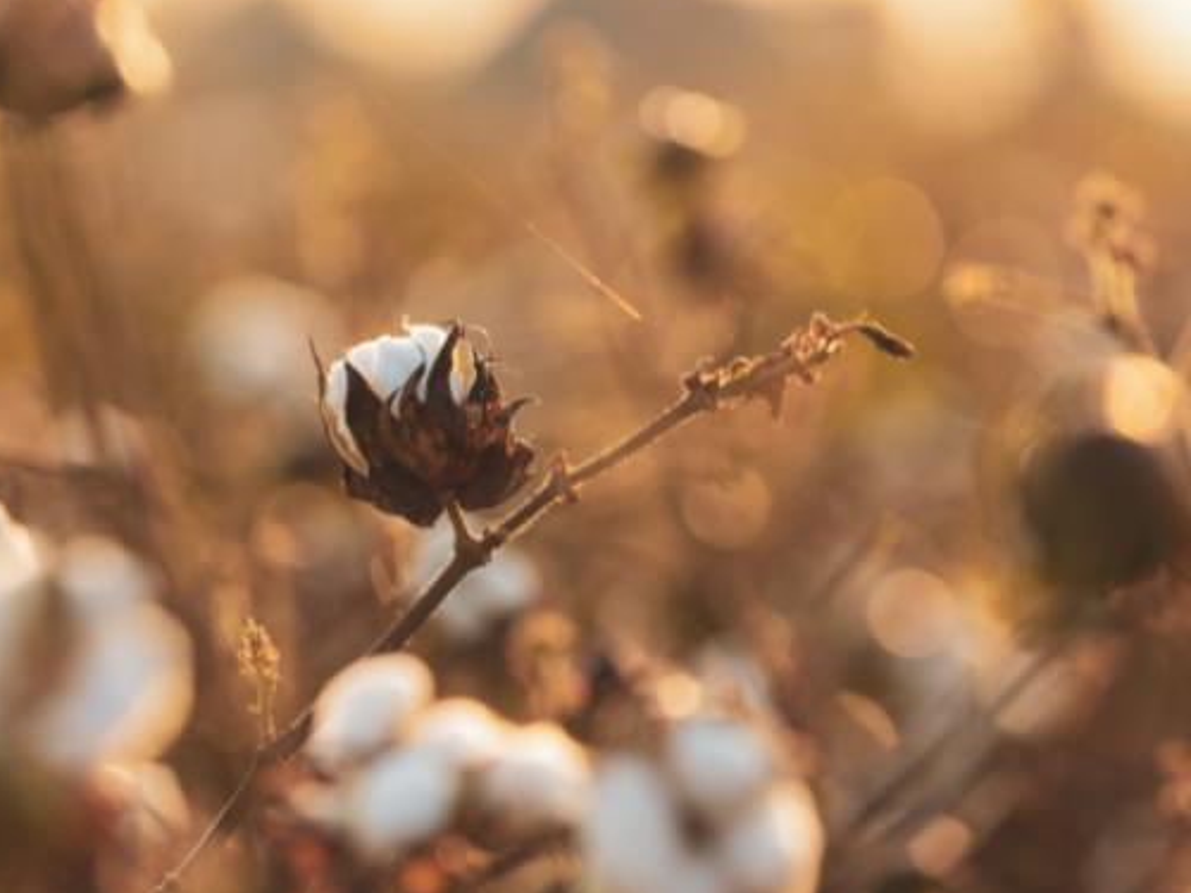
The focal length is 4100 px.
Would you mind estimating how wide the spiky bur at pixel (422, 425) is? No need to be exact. 0.04 metres
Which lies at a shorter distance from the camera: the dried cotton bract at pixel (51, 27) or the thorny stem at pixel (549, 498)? the thorny stem
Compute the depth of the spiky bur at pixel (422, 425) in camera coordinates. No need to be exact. 0.75 metres
